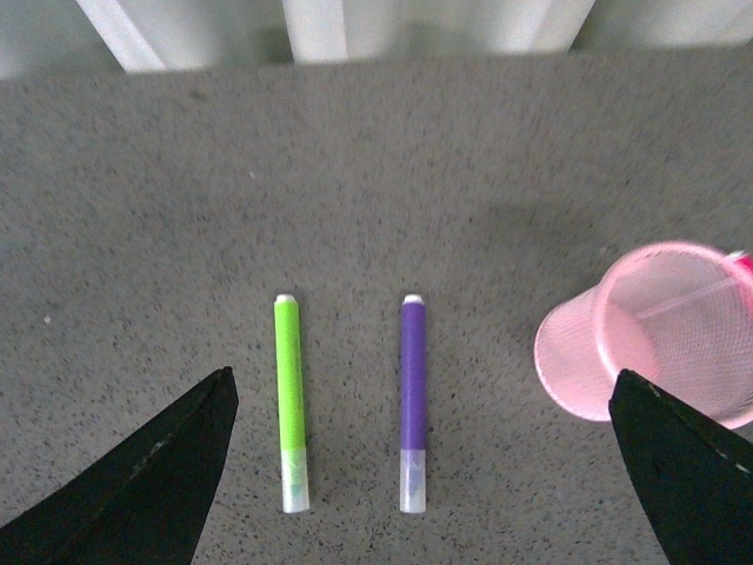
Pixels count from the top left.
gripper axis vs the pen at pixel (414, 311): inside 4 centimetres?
No.
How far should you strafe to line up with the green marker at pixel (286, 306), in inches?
Left 2.6 inches.
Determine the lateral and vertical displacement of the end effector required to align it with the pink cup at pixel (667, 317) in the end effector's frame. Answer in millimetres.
Right 152 millimetres, down 72 millimetres.
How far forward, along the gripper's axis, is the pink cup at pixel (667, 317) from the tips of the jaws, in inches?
5.4 inches.
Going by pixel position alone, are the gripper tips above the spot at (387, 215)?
No.
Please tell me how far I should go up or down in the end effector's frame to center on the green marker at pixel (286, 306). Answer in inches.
Down 3.5 inches.
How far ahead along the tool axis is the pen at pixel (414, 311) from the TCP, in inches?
7.0 inches.
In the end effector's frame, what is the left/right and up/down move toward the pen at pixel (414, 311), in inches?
Right 0.6 inches, down 3.7 inches.
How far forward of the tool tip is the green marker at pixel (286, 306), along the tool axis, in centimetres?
17.5 centimetres.
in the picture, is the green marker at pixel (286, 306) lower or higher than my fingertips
Higher.
